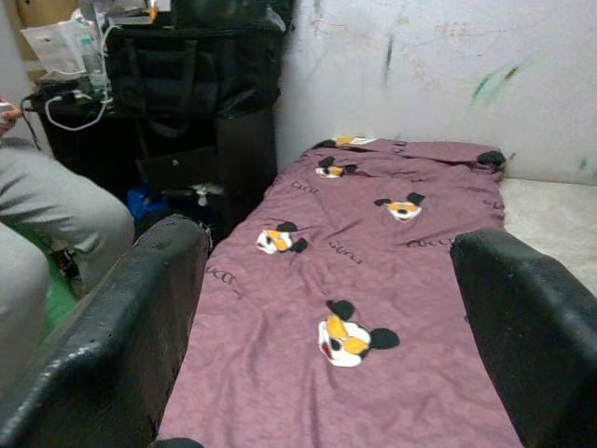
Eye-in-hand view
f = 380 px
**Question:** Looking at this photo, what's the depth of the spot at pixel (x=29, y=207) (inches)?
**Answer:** The camera is 32.9 inches from the spot at pixel (x=29, y=207).

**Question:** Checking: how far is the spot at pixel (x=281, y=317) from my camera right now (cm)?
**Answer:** Somewhere near 65.5 centimetres.

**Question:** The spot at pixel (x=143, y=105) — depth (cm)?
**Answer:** It's about 107.1 centimetres away.

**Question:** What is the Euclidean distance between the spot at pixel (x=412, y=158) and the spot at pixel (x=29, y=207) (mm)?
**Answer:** About 1002 millimetres.

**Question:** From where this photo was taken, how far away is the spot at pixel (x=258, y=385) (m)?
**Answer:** The camera is 0.540 metres from the spot at pixel (x=258, y=385).

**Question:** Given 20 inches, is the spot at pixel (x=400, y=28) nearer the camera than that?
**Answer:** No.

